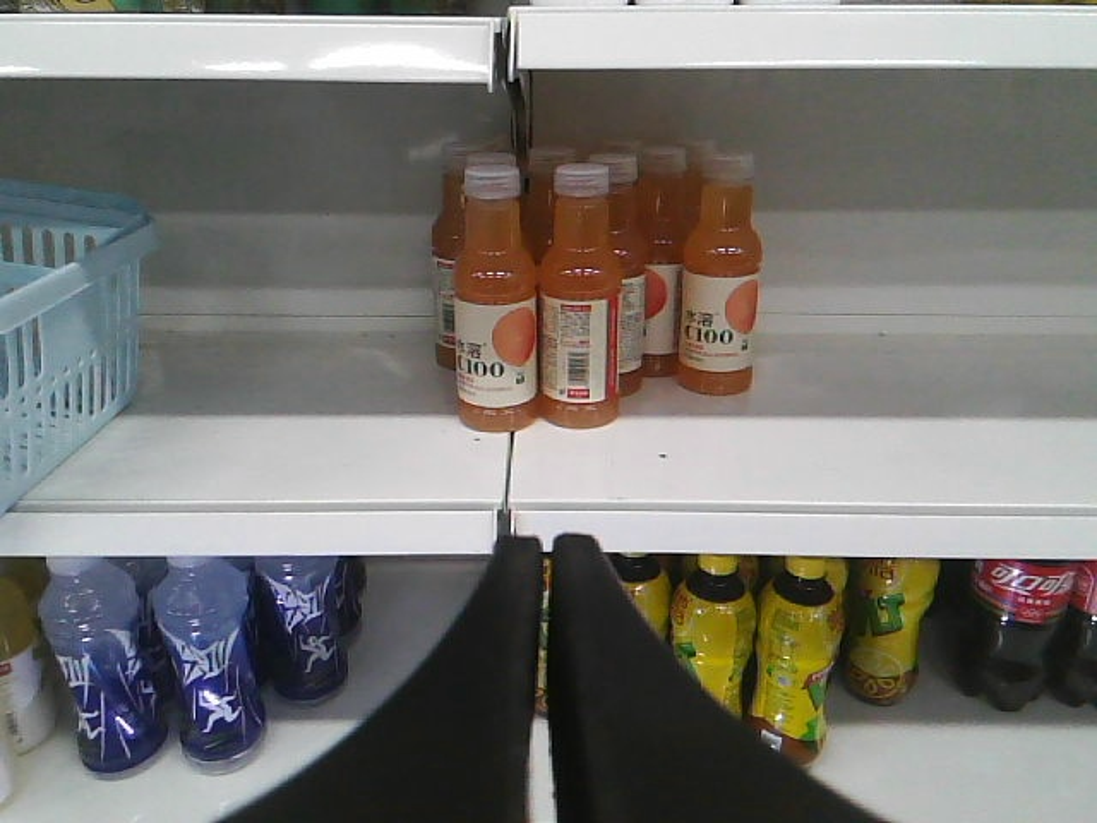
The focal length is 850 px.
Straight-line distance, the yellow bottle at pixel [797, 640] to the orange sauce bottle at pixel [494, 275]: 0.372m.
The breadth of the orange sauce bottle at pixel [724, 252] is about 0.058m.
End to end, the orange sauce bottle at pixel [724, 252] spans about 0.196m.
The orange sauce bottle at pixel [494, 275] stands 0.191m high.
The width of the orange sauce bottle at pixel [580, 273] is 0.059m.
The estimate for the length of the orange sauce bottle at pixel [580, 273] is 0.199m.
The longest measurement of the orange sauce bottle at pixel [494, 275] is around 0.199m.
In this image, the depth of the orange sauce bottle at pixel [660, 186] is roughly 0.710m.
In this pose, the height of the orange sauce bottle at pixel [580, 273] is 0.191m.
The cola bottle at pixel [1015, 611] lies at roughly 0.747m from the camera.
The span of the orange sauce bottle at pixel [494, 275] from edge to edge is 0.060m.
